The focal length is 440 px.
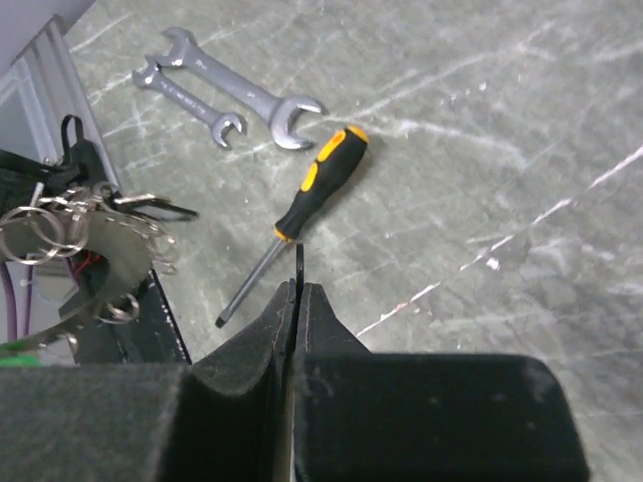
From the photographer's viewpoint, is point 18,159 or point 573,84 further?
point 18,159

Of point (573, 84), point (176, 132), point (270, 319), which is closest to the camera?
point (270, 319)

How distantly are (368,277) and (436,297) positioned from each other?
0.052 metres

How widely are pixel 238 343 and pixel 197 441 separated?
5.4 cm

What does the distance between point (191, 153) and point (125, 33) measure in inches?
7.53

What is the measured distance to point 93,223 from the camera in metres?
0.183

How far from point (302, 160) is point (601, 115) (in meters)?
0.215

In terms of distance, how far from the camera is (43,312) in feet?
1.529

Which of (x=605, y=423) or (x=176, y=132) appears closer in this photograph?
(x=605, y=423)

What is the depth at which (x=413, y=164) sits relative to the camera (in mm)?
326

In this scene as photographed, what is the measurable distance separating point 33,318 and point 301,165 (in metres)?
0.350

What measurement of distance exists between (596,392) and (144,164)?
0.426m

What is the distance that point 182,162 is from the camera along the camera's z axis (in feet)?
1.386

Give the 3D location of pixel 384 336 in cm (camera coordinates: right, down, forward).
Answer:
(4.5, 6.9, 31.6)

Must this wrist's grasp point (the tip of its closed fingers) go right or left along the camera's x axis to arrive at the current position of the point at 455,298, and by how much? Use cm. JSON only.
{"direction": "right", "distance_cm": 9.8}

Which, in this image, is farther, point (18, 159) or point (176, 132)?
point (176, 132)

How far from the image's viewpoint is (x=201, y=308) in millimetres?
387

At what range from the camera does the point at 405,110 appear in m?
0.335

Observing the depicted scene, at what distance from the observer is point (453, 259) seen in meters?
0.304

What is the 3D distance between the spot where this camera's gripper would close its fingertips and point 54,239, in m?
0.107

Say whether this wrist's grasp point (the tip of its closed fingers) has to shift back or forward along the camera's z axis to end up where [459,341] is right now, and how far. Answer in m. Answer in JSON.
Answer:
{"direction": "forward", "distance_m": 0.145}

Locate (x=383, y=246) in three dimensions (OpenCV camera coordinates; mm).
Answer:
(46, 4, 326)

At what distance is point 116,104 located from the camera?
0.476 meters

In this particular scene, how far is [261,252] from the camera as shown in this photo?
0.370 m

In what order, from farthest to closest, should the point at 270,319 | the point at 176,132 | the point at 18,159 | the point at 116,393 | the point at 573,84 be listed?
the point at 176,132 > the point at 18,159 > the point at 573,84 > the point at 270,319 > the point at 116,393

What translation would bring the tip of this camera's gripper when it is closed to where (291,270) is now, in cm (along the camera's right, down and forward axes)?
(-1.8, 0.6, 20.6)

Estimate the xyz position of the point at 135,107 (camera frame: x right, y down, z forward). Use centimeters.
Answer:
(-20.0, -14.2, 46.3)
